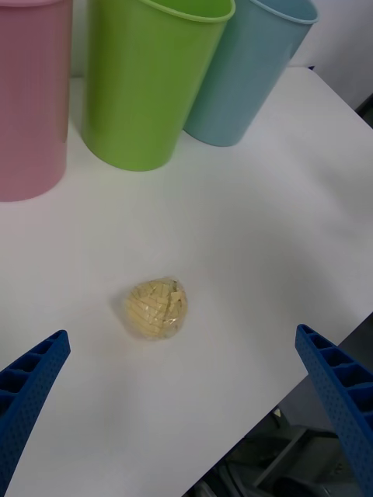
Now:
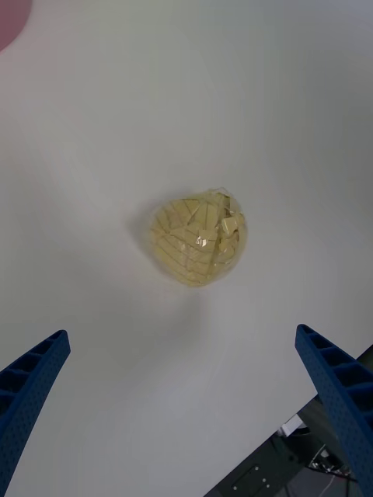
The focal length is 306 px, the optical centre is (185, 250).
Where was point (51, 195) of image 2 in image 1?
[60, 279]
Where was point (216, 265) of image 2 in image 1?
[167, 321]
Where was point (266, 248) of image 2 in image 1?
[204, 322]
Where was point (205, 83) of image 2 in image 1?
[165, 219]
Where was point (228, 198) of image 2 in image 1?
[175, 282]
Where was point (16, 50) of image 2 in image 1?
[50, 195]
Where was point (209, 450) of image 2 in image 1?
[160, 478]
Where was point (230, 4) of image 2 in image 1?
[181, 178]
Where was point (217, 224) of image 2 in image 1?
[168, 295]
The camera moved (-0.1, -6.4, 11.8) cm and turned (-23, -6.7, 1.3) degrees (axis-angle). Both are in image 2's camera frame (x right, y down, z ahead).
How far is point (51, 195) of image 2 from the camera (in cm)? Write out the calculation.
Same point in image 1: (60, 279)
Lens distortion: small
Without the rotation = (60, 279) rotated by (23, 6.7, -1.3) degrees = (95, 157)
Shift in x = 95 - 51 = 44 px
Pixels from centre = 95 - 185 = -90 px
Depth = (focal length × move right - pixels from centre × move ahead) / shift = (306 × (-0.1) - (-90) × 11.8) / 44 = (-30.6 - (-1062)) / 44 = 1031.4 / 44 = 23.4 cm
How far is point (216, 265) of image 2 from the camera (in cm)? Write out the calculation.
Same point in image 1: (167, 321)
Lens distortion: small
Without the rotation = (167, 321) rotated by (23, 6.7, -1.3) degrees = (204, 196)
Shift in y = 196 - 265 = -69 px
Pixels from centre = 196 - 250 = -54 px
Depth = (focal length × move down - pixels from centre × move ahead) / shift = (306 × (-6.4) - (-54) × 11.8) / (-69) = (-1958.4 - (-637.2)) / (-69) = -1321.2 / (-69) = 19.1 cm
